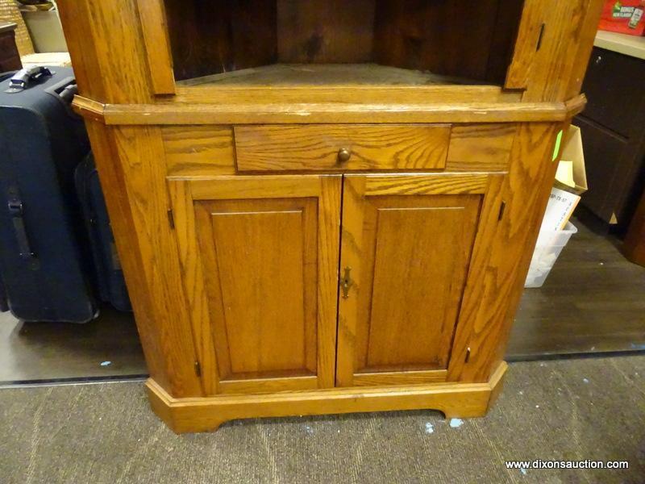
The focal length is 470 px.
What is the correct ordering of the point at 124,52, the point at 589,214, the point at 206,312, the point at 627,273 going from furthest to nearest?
the point at 589,214, the point at 627,273, the point at 206,312, the point at 124,52

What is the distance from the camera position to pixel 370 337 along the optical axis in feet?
3.74

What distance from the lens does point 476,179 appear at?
93 cm

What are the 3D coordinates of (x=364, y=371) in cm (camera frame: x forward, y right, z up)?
(119, 11, -33)

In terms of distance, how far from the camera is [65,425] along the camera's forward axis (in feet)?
4.06

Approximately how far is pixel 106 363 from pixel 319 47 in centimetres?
110

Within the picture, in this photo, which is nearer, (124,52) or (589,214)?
(124,52)

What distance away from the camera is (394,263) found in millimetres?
1035

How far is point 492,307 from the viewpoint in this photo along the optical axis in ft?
3.62

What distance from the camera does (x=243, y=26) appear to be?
3.68 ft

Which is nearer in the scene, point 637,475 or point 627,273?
point 637,475

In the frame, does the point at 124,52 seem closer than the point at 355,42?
Yes

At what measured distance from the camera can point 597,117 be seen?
2.06 meters

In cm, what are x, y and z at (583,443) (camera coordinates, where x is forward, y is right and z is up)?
(122, 67, -52)

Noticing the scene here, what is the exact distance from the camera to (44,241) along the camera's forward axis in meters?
1.36

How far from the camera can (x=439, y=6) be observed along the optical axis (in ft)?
3.43

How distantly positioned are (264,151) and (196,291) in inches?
14.0

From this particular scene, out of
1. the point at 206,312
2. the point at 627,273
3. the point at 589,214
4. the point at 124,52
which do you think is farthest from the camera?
the point at 589,214

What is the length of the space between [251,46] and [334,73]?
23 centimetres

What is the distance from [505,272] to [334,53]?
687 mm

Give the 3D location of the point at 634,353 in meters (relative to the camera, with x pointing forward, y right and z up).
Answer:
(1.49, 0.99, -0.35)

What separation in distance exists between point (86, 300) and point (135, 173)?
768 mm

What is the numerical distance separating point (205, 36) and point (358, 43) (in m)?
0.40
